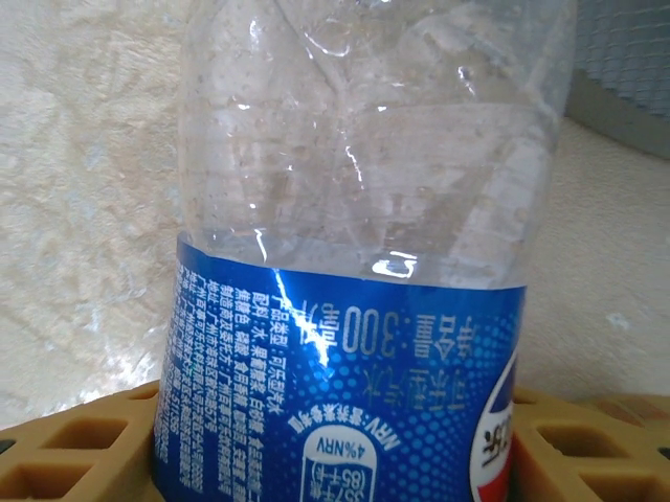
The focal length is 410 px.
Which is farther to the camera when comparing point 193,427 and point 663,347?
point 663,347

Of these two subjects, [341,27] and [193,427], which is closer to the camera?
[193,427]

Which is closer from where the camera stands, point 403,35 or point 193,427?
point 193,427

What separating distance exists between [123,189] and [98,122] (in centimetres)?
1.9

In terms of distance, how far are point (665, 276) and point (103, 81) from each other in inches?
5.99

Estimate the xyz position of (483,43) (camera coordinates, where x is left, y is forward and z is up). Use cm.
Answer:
(-3.8, 10.3, 5.2)

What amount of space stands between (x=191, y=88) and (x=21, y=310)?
0.237 ft

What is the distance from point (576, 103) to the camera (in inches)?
3.94

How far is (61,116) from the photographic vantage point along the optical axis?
10.6 cm

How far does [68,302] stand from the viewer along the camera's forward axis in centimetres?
10.6

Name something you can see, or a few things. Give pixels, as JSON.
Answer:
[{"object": "clear blue-label bottle", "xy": [356, 261]}]

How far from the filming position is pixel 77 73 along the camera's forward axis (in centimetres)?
10.6

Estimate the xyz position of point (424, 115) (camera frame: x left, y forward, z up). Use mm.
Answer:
(-23, 103, 33)

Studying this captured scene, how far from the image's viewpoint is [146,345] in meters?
0.105

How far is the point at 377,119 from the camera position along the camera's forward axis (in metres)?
0.104

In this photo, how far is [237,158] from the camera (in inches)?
4.09

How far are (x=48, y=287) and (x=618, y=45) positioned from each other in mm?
144

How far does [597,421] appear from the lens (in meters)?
0.069
